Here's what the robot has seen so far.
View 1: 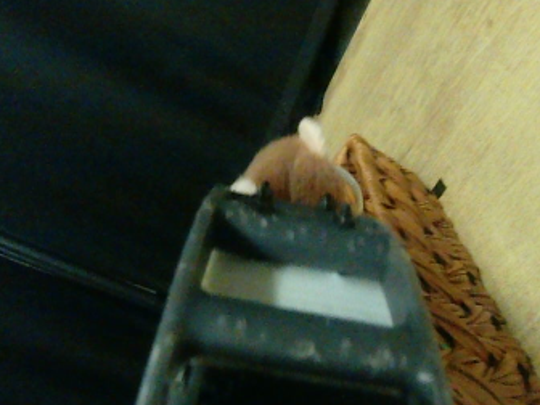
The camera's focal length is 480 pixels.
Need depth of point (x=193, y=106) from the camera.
Maybe 52.6 centimetres.

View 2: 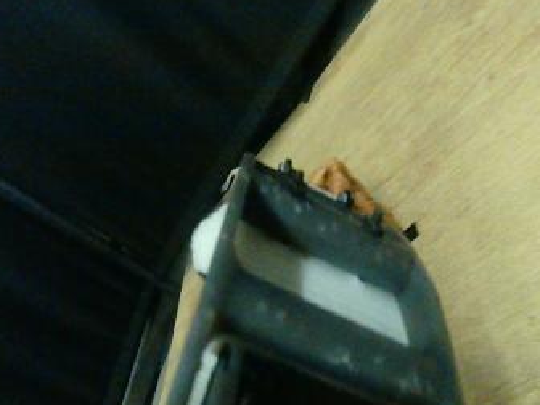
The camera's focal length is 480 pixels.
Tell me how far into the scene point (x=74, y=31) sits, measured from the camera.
Roughly 46.8 centimetres from the viewpoint.

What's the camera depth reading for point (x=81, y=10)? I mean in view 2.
Point (x=81, y=10) sits about 45.7 centimetres away.

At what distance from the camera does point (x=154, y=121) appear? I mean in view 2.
It's about 52.7 centimetres away.

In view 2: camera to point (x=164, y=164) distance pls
Estimated at 55.7 centimetres.

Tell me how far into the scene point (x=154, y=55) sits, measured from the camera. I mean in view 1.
Around 49.6 centimetres.

